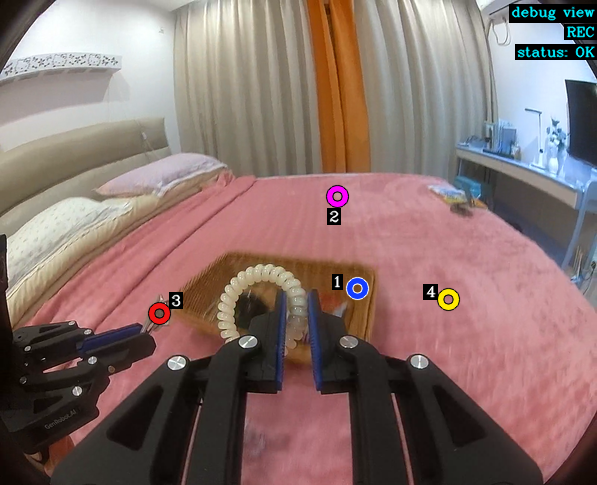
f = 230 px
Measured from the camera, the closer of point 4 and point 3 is point 3.
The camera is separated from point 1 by 35.0 cm.
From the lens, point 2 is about 92.1 cm away.
